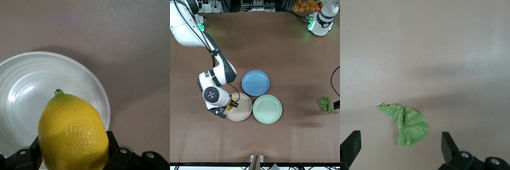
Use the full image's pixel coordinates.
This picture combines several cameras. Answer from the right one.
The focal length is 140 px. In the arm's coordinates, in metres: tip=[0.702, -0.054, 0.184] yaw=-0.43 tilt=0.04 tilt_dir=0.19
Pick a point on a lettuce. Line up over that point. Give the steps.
Lettuce: pixel (407, 124)
Where the gripper would land: (403, 105)
Gap right in the picture ≈ 0.009 m
Gap up in the picture ≈ -0.048 m
Picture right, in the arm's axes = (cos(yaw), sin(yaw)) = (cos(-0.43), sin(-0.43)) = (0.909, -0.417)
Picture up, in the arm's axes = (-sin(yaw), cos(yaw)) = (0.417, 0.909)
Move = gap right · picture right + gap up · picture up = 0.009 · (0.909, -0.417) + (-0.048) · (0.417, 0.909) = (-0.012, -0.047) m
Goal = tip + move = (0.702, -0.054) + (-0.012, -0.047) = (0.690, -0.101) m
Distance to move = √((-0.012)² + (-0.047)²) = 0.049 m
Already lined up (within 0.02 m)? 0.049 ≥ 0.02, so no
